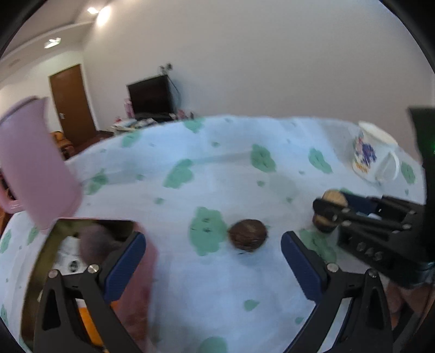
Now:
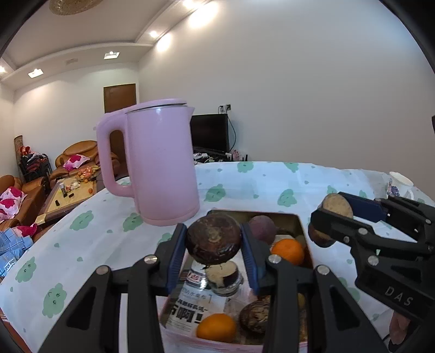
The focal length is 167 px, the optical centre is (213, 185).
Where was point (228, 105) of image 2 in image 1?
[169, 64]
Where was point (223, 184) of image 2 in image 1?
[107, 168]
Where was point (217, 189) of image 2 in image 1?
[100, 176]
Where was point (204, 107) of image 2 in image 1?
[146, 71]
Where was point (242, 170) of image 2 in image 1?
[127, 145]
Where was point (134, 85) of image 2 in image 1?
[79, 65]
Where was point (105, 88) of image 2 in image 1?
[50, 77]
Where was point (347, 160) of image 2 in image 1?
[307, 109]
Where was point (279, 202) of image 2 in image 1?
[167, 181]
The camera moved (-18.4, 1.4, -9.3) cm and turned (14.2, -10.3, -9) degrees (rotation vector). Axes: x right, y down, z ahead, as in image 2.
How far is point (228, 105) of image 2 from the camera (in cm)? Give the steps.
In image 1: (169, 64)
Lens distortion: too large to triangulate
Depth ≈ 173.5 cm
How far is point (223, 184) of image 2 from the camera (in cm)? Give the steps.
In image 1: (107, 168)
Lens distortion: too large to triangulate
Depth ≈ 41.6 cm
